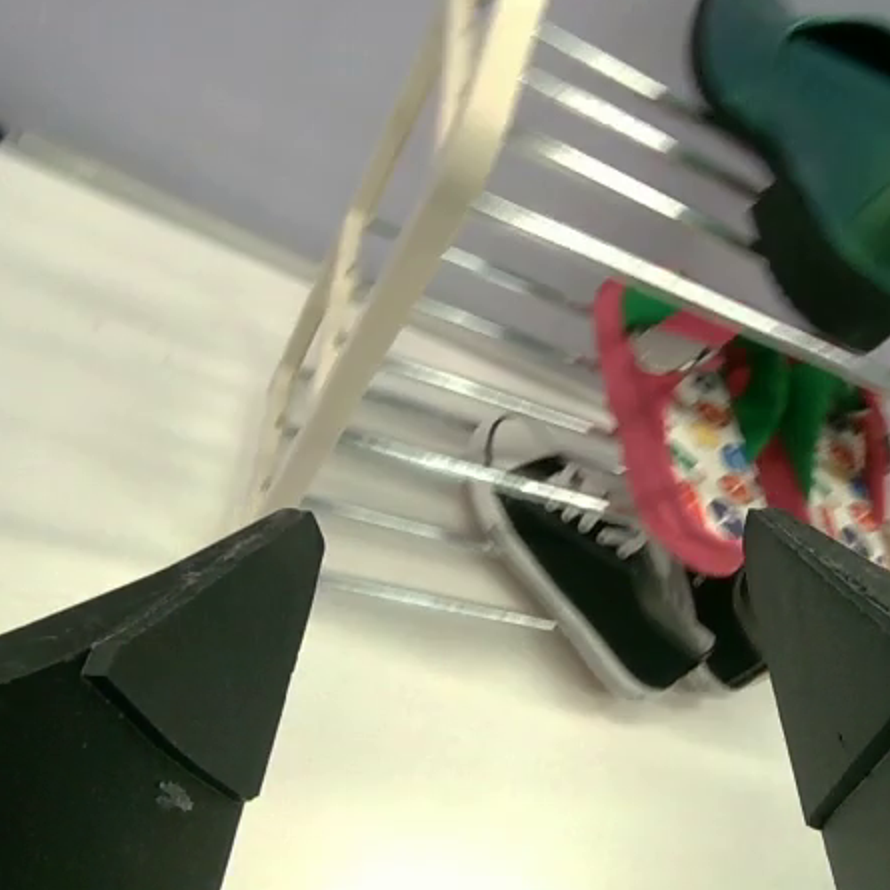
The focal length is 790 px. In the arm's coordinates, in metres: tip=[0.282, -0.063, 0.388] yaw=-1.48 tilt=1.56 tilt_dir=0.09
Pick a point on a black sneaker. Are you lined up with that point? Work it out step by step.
Black sneaker: pixel (587, 567)
Going straight down, the gripper lands at: (186, 868)
Error right in the picture ≈ 0.209 m
Error up in the picture ≈ 0.202 m
Picture right, in the arm's axes = (cos(yaw), sin(yaw)) = (cos(-1.48), sin(-1.48)) = (0.091, -0.996)
Picture up, in the arm's axes = (-sin(yaw), cos(yaw)) = (0.996, 0.091)
Move = error right × picture right + error up × picture up = 0.209 × (0.091, -0.996) + 0.202 × (0.996, 0.091) = (0.220, -0.190) m
New position = tip + move = (0.282, -0.063) + (0.220, -0.190) = (0.502, -0.253) m
Length of the move = √(0.220² + (-0.190)²) = 0.291 m
Lined up (within 0.02 m)? 0.291 ≥ 0.02, so no
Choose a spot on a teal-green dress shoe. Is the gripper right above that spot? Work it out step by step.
Teal-green dress shoe: pixel (885, 193)
Going straight down, the gripper lands at: (186, 868)
Error right in the picture ≈ 0.158 m
Error up in the picture ≈ 0.205 m
Picture right, in the arm's axes = (cos(yaw), sin(yaw)) = (cos(-1.48), sin(-1.48)) = (0.091, -0.996)
Picture up, in the arm's axes = (-sin(yaw), cos(yaw)) = (0.996, 0.091)
Move = error right × picture right + error up × picture up = 0.158 × (0.091, -0.996) + 0.205 × (0.996, 0.091) = (0.219, -0.139) m
New position = tip + move = (0.282, -0.063) + (0.219, -0.139) = (0.501, -0.202) m
Length of the move = √(0.219² + (-0.139)²) = 0.259 m
Lined up (within 0.02 m)? 0.259 ≥ 0.02, so no
